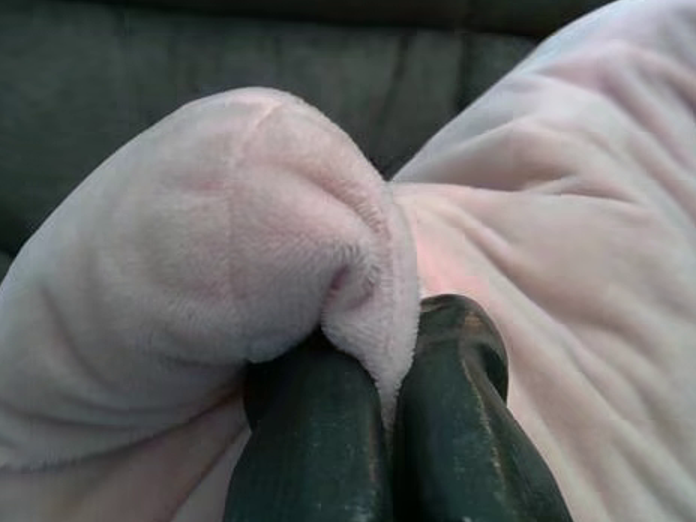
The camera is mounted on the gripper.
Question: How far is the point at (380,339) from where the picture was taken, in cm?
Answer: About 7.1 cm.

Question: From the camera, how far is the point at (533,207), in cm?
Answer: About 15.3 cm.

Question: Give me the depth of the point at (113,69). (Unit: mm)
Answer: About 559 mm.

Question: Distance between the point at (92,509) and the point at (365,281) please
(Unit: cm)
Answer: About 7.3 cm.

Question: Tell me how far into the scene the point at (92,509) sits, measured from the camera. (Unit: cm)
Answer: About 10.6 cm.

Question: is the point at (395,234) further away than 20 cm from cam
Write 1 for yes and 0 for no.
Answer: 0

